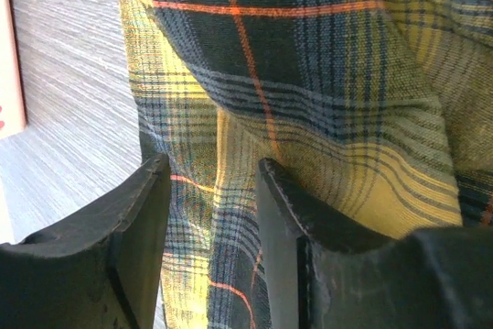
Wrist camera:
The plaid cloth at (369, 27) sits 77 millimeters from the gripper's fingertips.
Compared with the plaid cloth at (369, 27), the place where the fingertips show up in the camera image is lower.
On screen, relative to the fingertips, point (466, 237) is lower.
